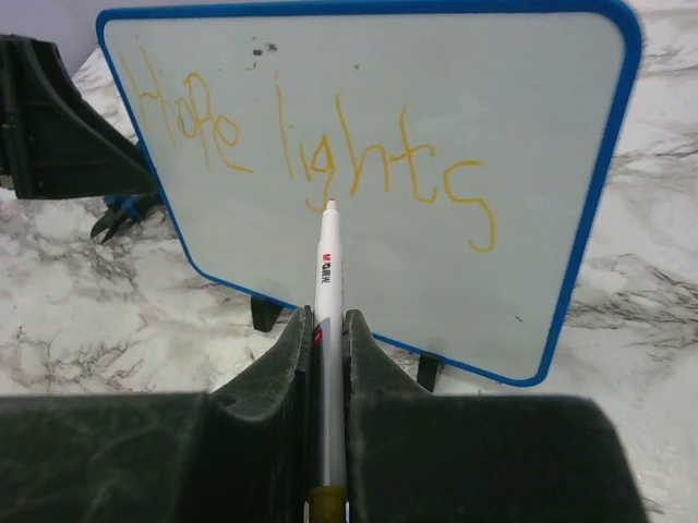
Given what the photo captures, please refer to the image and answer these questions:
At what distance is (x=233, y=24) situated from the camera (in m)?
0.21

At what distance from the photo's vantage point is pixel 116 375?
0.38 m

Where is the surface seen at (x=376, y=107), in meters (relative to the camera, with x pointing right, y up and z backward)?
(0.011, 0.072, -0.195)

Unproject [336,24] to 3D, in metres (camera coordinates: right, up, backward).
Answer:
(-0.007, 0.104, -0.183)

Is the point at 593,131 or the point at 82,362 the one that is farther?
the point at 82,362

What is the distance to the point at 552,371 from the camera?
283 millimetres

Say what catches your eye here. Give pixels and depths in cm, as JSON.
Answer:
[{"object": "white marker", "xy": [327, 260], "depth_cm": 15.9}, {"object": "whiteboard", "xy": [525, 119], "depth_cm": 16.1}]

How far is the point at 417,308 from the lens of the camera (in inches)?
10.38

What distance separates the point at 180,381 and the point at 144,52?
249mm

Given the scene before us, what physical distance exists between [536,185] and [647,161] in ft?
0.79

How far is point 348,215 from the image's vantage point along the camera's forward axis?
24.7 centimetres

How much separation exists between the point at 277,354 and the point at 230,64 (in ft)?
0.61

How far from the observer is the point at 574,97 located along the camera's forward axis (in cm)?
14.8

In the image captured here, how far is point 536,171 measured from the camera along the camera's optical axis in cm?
16.9

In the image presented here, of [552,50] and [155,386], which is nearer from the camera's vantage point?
[552,50]

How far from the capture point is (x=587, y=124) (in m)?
0.15

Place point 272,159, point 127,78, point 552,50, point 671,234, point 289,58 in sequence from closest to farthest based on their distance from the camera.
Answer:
point 552,50
point 289,58
point 272,159
point 127,78
point 671,234

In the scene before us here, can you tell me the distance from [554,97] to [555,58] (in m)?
0.01
